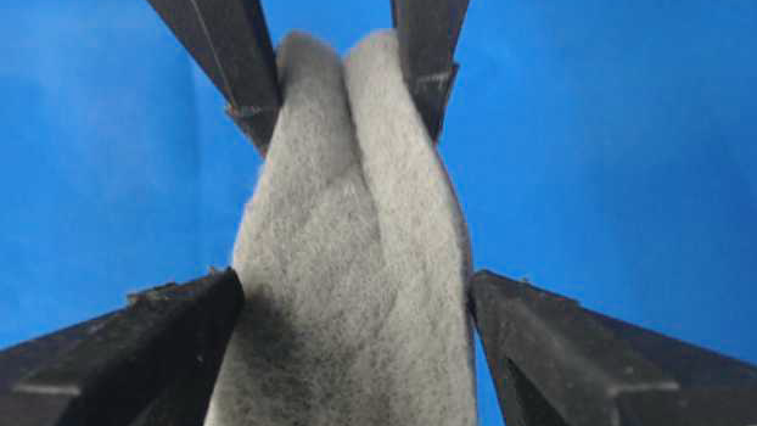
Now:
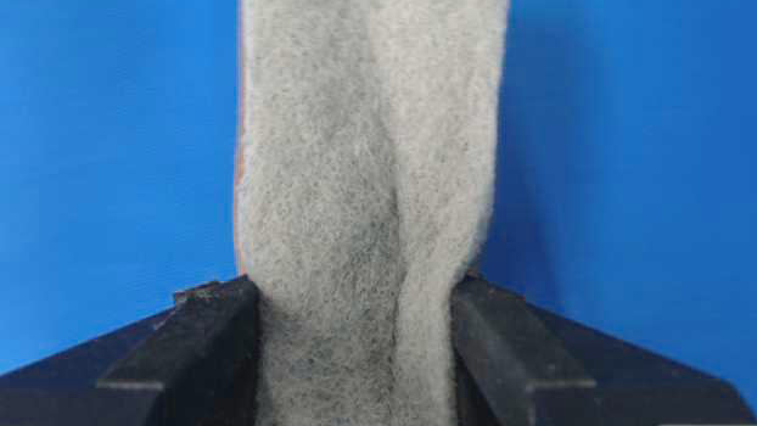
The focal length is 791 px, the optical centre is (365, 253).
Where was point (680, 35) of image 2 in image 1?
out of view
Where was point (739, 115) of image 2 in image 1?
out of view
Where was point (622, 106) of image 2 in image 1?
[741, 347]
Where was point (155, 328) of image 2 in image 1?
on the gripper
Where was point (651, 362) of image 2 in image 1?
on the gripper
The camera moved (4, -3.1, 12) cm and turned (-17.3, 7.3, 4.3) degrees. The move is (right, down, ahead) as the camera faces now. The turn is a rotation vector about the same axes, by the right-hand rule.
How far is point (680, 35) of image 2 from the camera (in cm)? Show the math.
Match in image 1: out of view, so can't triangulate
Depth ≈ 19.3 cm
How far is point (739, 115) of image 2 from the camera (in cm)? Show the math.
Match in image 1: out of view, so can't triangulate
Depth ≈ 19.1 cm
